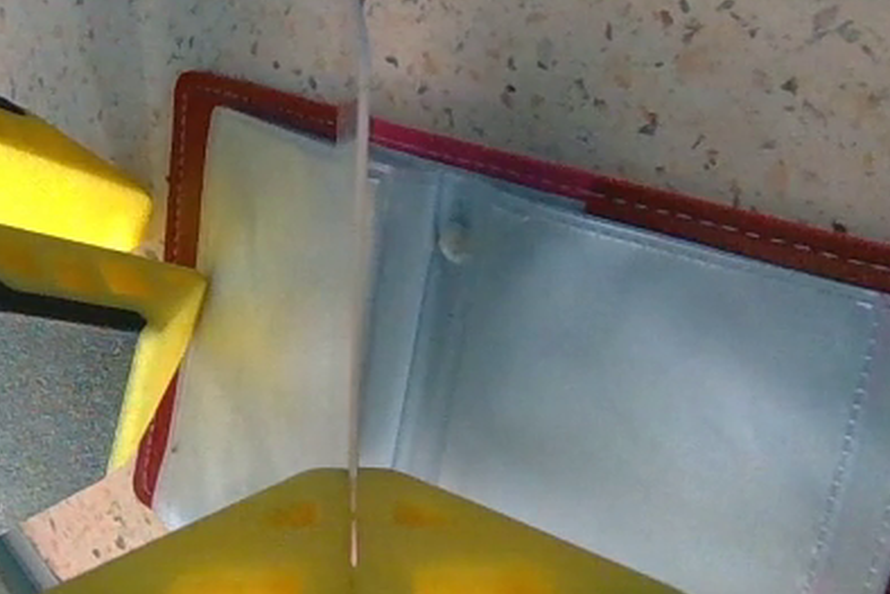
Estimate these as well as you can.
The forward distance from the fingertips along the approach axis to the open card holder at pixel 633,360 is 3.9 centimetres.
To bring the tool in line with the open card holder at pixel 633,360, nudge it right.
